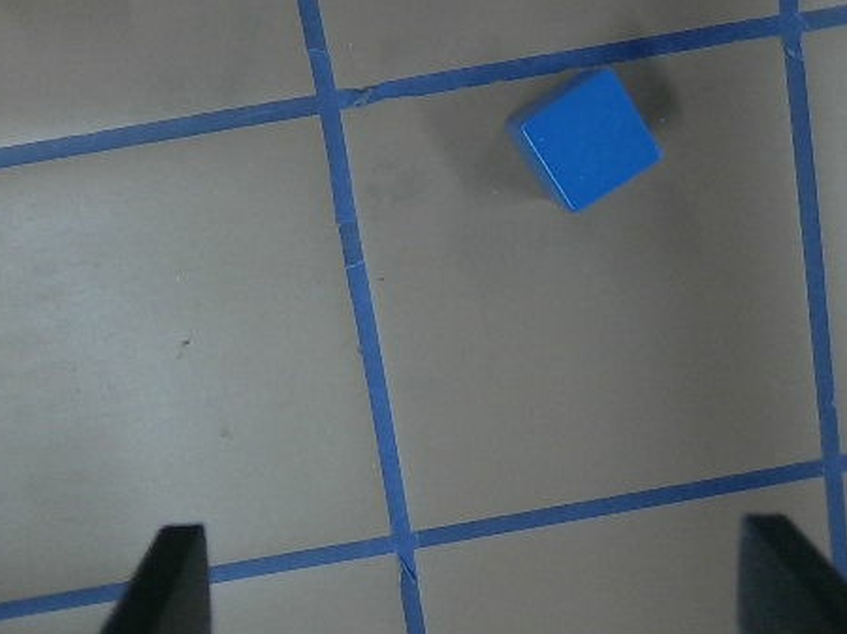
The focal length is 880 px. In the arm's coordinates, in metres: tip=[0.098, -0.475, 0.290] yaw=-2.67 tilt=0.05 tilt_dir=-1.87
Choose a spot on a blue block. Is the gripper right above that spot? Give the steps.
Blue block: at (584, 140)
Going straight down, the gripper lands at: (408, 292)
Offset right in the image ≈ 0.080 m
Offset up in the image ≈ 0.076 m
Image right, in the arm's axes = (cos(yaw), sin(yaw)) = (cos(-2.67), sin(-2.67)) = (-0.891, -0.454)
Image up, in the arm's axes = (-sin(yaw), cos(yaw)) = (0.454, -0.891)
Move = offset right × image right + offset up × image up = 0.080 × (-0.891, -0.454) + 0.076 × (0.454, -0.891) = (-0.037, -0.104) m
Goal = tip + move = (0.098, -0.475) + (-0.037, -0.104) = (0.061, -0.579) m
Distance to move = √((-0.037)² + (-0.104)²) = 0.110 m
Lined up (within 0.02 m)? 0.110 ≥ 0.02, so no
